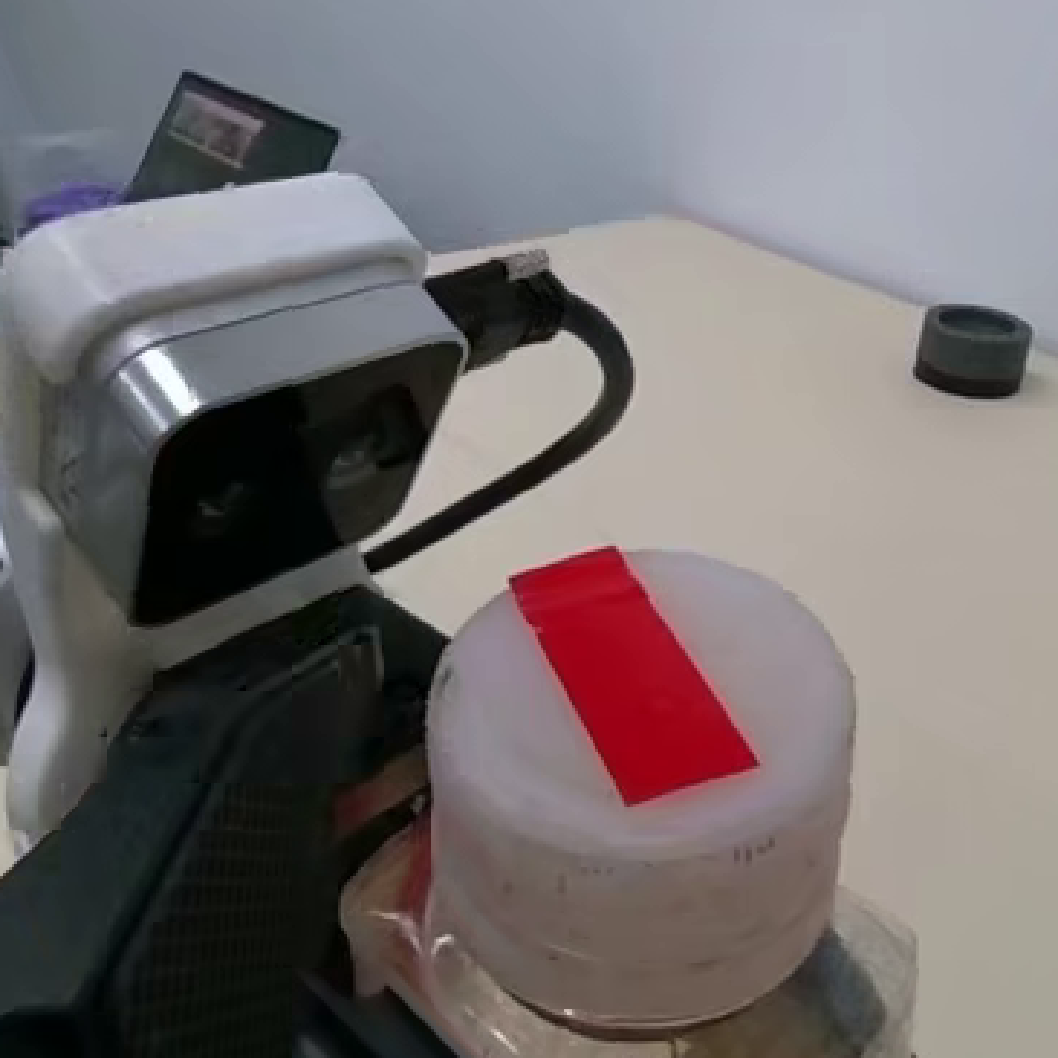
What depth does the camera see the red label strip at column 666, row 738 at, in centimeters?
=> 9.8 cm.
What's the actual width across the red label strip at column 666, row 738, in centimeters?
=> 1.2 cm.
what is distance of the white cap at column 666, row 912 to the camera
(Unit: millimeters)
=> 93 mm.
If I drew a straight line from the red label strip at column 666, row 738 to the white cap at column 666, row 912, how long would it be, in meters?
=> 0.014 m.
